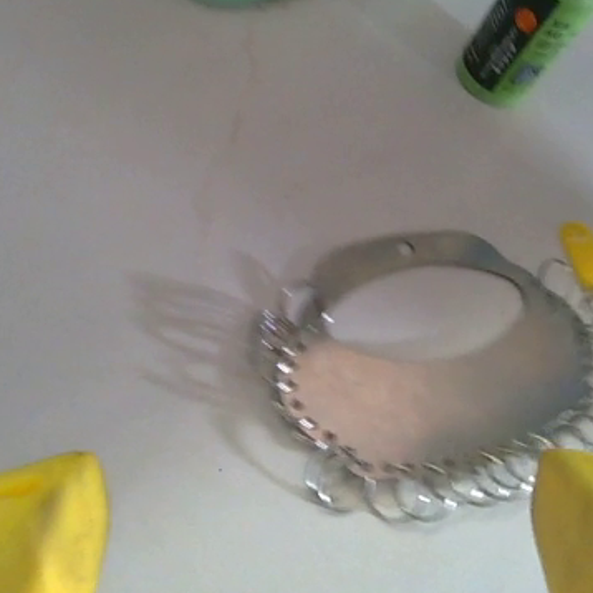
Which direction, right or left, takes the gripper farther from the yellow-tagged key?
left
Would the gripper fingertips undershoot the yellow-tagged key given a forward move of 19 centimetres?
yes
